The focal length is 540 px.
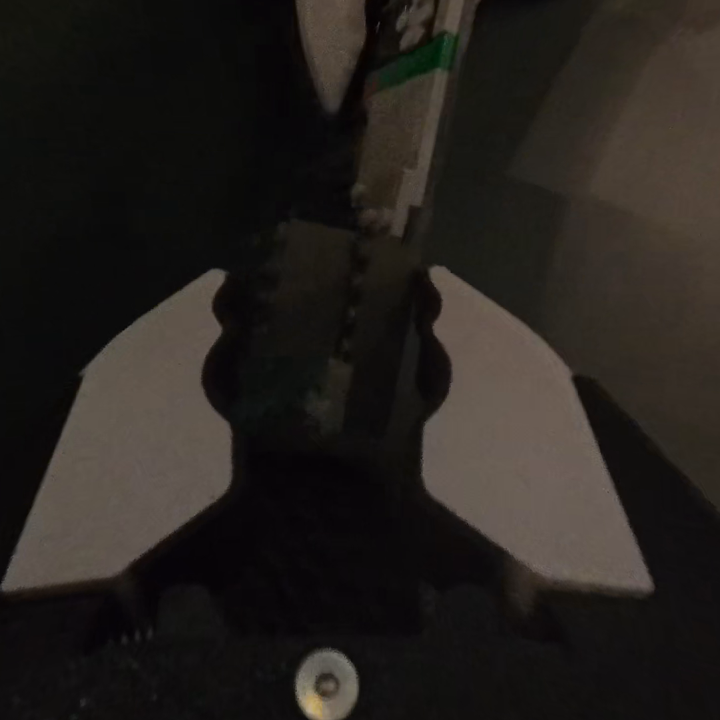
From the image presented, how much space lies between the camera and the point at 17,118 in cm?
14.1

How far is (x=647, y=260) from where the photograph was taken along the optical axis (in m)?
0.192

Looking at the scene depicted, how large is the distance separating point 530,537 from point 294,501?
18.1cm

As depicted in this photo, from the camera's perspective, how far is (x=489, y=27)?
23.0cm

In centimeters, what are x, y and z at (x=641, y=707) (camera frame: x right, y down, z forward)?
(2.5, 3.1, 5.3)

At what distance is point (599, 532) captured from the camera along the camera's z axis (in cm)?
7.1

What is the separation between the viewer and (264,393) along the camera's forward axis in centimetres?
14.7

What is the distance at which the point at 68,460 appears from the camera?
0.076 metres

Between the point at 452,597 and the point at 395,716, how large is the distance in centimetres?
1.5

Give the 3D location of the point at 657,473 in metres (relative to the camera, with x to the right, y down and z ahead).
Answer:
(0.041, 0.015, 0.080)

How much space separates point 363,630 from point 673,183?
20.0 centimetres

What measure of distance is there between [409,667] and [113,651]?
0.028 meters

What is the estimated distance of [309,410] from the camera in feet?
0.445

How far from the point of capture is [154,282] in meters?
0.189

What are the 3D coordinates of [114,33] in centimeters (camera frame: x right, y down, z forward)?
(-7.8, -10.4, 15.6)

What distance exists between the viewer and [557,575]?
67 millimetres
